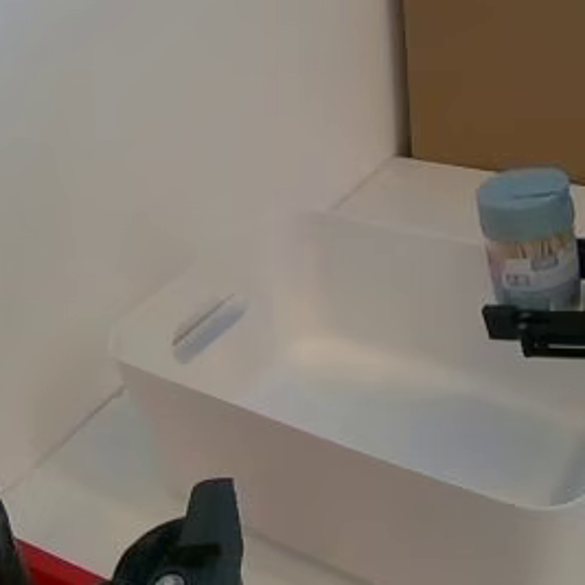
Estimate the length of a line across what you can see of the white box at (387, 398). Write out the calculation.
True size: about 21.5 cm
Endpoints: (318, 557), (456, 242)
Size in pixels = sqrt((456 - 318)^2 + (557 - 242)^2) = 344 px
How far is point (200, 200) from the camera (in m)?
0.690
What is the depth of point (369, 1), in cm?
86.8
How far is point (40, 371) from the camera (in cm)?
57.3
